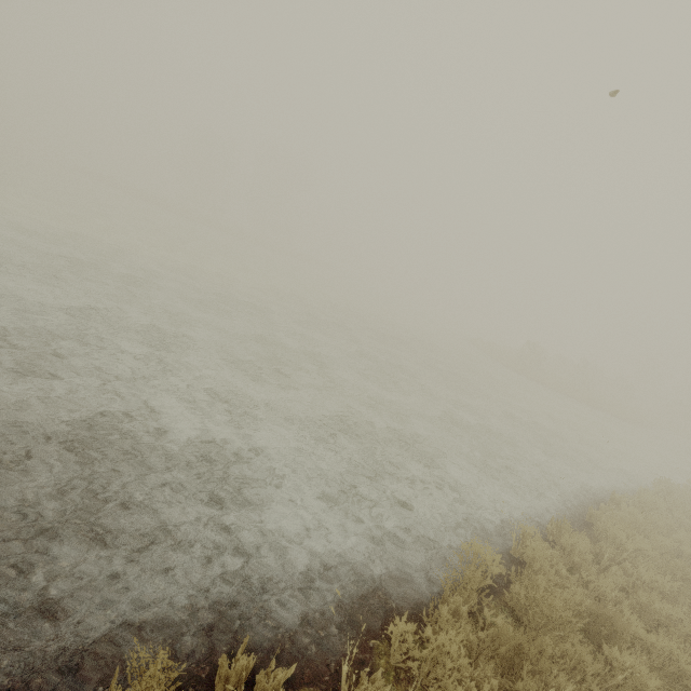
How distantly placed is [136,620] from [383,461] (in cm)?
535

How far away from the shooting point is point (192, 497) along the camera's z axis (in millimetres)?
4855

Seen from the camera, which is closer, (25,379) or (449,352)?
(25,379)

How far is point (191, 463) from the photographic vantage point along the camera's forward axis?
5.44 meters

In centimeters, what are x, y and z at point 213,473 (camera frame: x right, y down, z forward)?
(-208, 201, 543)

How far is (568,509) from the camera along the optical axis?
896 centimetres

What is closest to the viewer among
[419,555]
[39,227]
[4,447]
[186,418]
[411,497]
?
[4,447]

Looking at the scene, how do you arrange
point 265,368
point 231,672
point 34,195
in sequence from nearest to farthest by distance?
point 231,672, point 265,368, point 34,195

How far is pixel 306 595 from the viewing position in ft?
13.5

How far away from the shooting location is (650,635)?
15.4 ft

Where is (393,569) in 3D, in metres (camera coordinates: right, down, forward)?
(0.69, 3.23, 4.99)

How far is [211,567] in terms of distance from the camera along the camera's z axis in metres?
4.04

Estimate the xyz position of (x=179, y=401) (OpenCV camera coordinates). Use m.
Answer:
(-3.30, 1.11, 6.89)

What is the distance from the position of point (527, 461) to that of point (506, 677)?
8523 mm

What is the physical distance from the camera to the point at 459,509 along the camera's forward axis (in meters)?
7.19

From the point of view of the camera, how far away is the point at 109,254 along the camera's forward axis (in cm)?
1499

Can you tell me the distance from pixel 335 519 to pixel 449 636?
2.21 meters

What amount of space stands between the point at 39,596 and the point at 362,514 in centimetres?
418

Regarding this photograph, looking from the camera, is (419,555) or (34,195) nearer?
(419,555)

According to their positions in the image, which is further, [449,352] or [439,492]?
[449,352]
